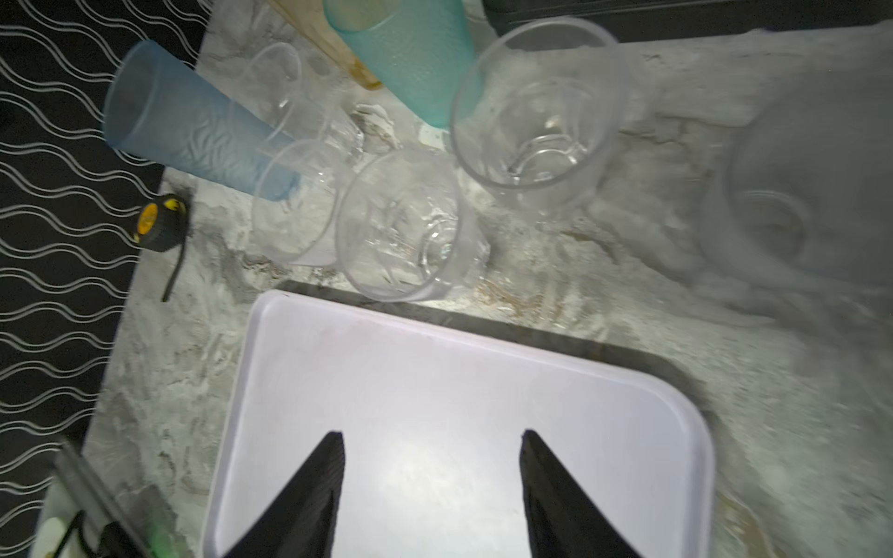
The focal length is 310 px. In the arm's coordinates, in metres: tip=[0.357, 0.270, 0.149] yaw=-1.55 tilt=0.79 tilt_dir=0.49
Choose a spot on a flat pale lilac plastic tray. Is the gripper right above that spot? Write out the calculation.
Flat pale lilac plastic tray: pixel (483, 368)
Where the gripper would land: (515, 395)
Error right in the picture ≈ -0.023 m
Error up in the picture ≈ 0.016 m
Picture right, in the arm's axes = (cos(yaw), sin(yaw)) = (cos(-1.55), sin(-1.55)) = (0.021, -1.000)
Picture up, in the arm's axes = (-sin(yaw), cos(yaw)) = (1.000, 0.021)
Move = error right × picture right + error up × picture up = -0.023 × (0.021, -1.000) + 0.016 × (1.000, 0.021) = (0.016, 0.023) m
Target = tip + move = (0.357, 0.270) + (0.016, 0.023) = (0.373, 0.293) m
Distance to move = √(0.016² + 0.023²) = 0.028 m
Lined up (within 0.02 m)? 0.028 ≥ 0.02, so no
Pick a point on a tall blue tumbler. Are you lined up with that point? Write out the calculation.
Tall blue tumbler: pixel (193, 130)
Where the gripper would land: (515, 395)
Error right in the picture ≈ -0.256 m
Error up in the picture ≈ 0.204 m
Picture right, in the arm's axes = (cos(yaw), sin(yaw)) = (cos(-1.55), sin(-1.55)) = (0.021, -1.000)
Picture up, in the arm's axes = (-sin(yaw), cos(yaw)) = (1.000, 0.021)
Move = error right × picture right + error up × picture up = -0.256 × (0.021, -1.000) + 0.204 × (1.000, 0.021) = (0.199, 0.260) m
Target = tip + move = (0.357, 0.270) + (0.199, 0.260) = (0.556, 0.530) m
Distance to move = √(0.199² + 0.260²) = 0.327 m
Lined up (within 0.02 m)? 0.327 ≥ 0.02, so no
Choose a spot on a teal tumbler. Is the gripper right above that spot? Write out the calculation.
Teal tumbler: pixel (415, 52)
Where the gripper would land: (515, 395)
Error right in the picture ≈ -0.036 m
Error up in the picture ≈ 0.197 m
Picture right, in the arm's axes = (cos(yaw), sin(yaw)) = (cos(-1.55), sin(-1.55)) = (0.021, -1.000)
Picture up, in the arm's axes = (-sin(yaw), cos(yaw)) = (1.000, 0.021)
Move = error right × picture right + error up × picture up = -0.036 × (0.021, -1.000) + 0.197 × (1.000, 0.021) = (0.196, 0.040) m
Target = tip + move = (0.357, 0.270) + (0.196, 0.040) = (0.553, 0.310) m
Distance to move = √(0.196² + 0.040²) = 0.200 m
Lined up (within 0.02 m)? 0.200 ≥ 0.02, so no
